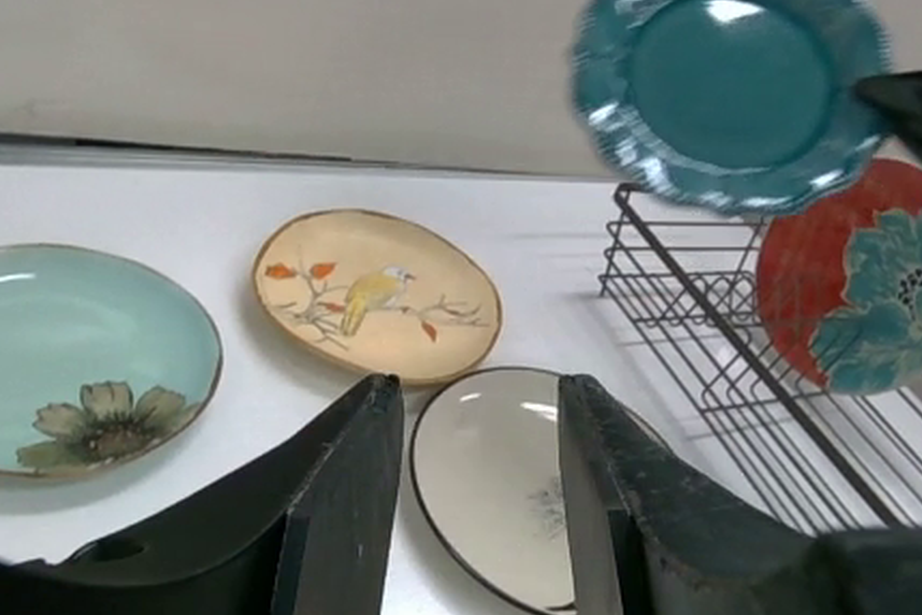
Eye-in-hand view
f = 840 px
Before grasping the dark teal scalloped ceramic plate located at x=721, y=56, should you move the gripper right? Yes.
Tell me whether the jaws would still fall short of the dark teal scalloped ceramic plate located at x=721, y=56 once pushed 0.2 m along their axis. Yes.
